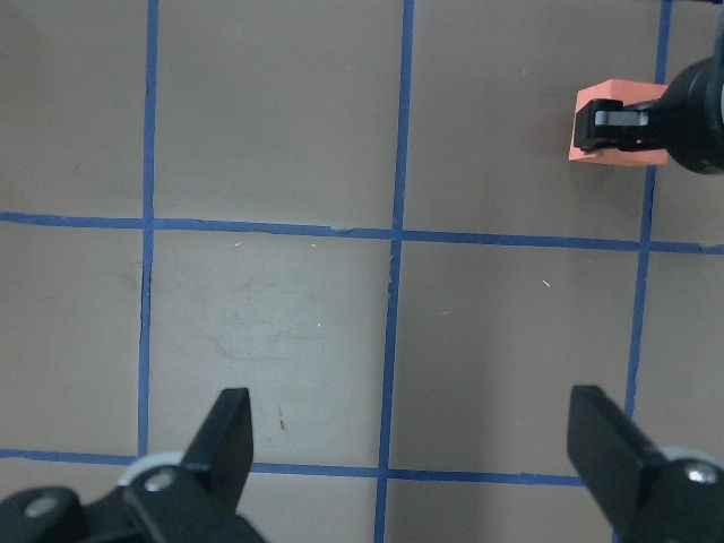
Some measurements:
The sideways and vertical offset from the gripper's axis to the orange block is 193 millimetres right and 129 millimetres up.
Relative to the camera, the orange block sits at a depth of 450 millimetres.
